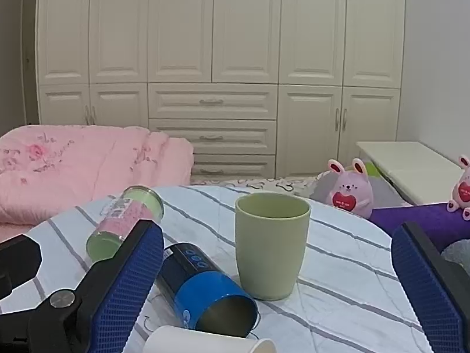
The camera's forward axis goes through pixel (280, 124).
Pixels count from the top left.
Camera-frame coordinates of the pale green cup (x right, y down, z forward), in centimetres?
(-0.5, 8.8, 33.1)
